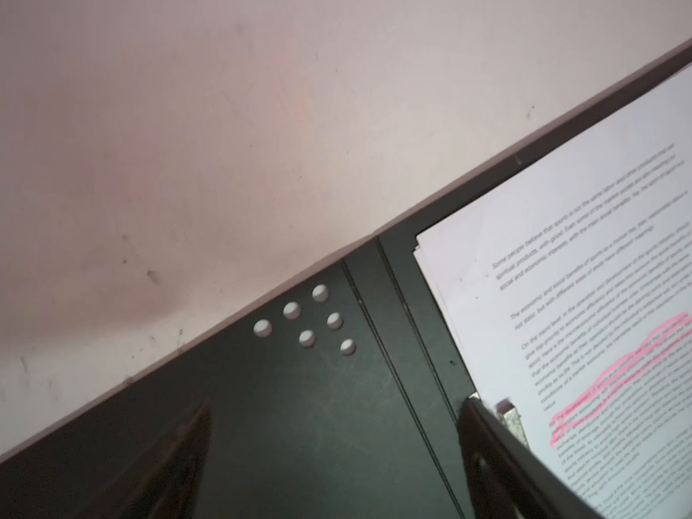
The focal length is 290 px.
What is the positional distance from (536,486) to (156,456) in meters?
0.086

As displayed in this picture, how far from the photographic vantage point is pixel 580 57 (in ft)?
0.534

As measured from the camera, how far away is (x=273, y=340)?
13.5 cm

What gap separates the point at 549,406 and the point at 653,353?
91mm

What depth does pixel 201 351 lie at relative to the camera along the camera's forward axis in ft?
0.415

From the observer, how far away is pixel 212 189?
4.69 inches

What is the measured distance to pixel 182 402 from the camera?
12.7 centimetres

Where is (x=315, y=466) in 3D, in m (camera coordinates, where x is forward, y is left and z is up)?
(0.151, 0.016, -0.100)

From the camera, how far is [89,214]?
10.8 cm

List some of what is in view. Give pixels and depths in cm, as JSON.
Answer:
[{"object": "black cover", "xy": [318, 405], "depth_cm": 14.7}]

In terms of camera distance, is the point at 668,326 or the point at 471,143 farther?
the point at 668,326

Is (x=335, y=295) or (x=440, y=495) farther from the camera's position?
(x=440, y=495)

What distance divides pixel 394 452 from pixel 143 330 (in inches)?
5.55

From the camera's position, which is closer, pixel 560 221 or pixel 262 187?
pixel 262 187

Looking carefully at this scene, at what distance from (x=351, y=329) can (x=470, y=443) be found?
0.069 meters

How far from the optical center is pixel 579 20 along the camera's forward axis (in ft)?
0.522

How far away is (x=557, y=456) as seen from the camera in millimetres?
203

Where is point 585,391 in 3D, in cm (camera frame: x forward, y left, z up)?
(20.1, -15.6, -8.1)
